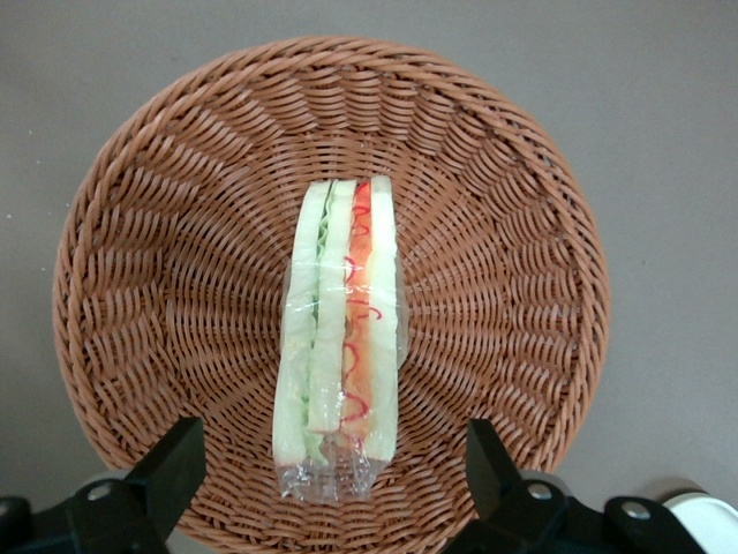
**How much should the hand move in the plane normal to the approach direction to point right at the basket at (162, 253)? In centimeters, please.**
Move 11.4 cm to the left and 5.2 cm up.

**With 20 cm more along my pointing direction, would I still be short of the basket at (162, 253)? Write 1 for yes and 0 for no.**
0

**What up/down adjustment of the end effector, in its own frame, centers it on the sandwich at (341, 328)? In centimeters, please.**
Shift 2.8 cm up.

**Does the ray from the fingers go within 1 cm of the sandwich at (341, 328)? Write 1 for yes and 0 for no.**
0

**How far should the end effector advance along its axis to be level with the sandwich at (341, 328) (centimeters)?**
3.4 cm or so.

